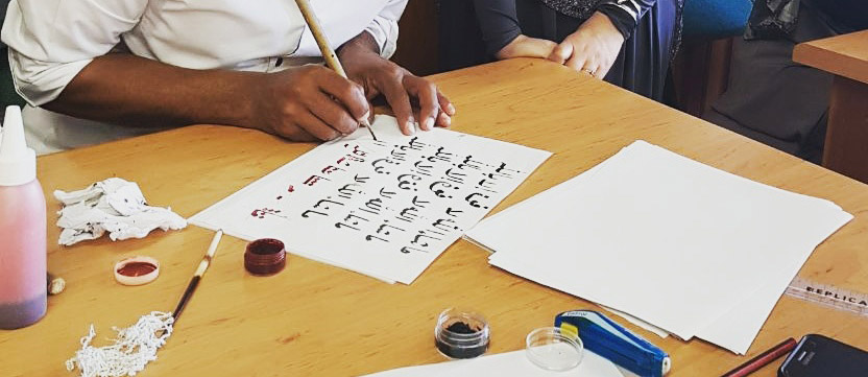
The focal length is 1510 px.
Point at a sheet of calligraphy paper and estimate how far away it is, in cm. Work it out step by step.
Pixel: (378, 197)
Opposite edges: (193, 222), (550, 154)
Span in pixels = sqrt((550 - 193)^2 + (222 - 154)^2) = 363 px
Actual span: about 35.2 cm
Depth = focal length * actual span / span in pixels = 1510 * 35.2 / 363 = 146.4 cm
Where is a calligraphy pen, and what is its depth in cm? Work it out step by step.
Pixel: (197, 276)
Opposite edges: (172, 325), (222, 230)
Span in pixels = sqrt((222 - 172)^2 + (325 - 230)^2) = 107 px
Actual span: about 9.3 cm
Depth = focal length * actual span / span in pixels = 1510 * 9.3 / 107 = 131.2 cm
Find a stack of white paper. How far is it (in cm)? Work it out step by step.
Pixel: (664, 241)
Opposite edges: (473, 229), (845, 222)
Span in pixels = sqrt((845 - 473)^2 + (229 - 222)^2) = 372 px
Actual span: about 34.1 cm
Depth = focal length * actual span / span in pixels = 1510 * 34.1 / 372 = 138.4 cm
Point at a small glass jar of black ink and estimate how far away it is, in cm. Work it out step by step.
Pixel: (461, 334)
Opposite edges: (434, 328), (487, 339)
Span in pixels = sqrt((487 - 434)^2 + (339 - 328)^2) = 54 px
Actual span: about 4.4 cm
Depth = focal length * actual span / span in pixels = 1510 * 4.4 / 54 = 123.0 cm
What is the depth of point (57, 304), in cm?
127.3
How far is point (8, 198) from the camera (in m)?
1.183
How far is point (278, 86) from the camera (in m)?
1.620
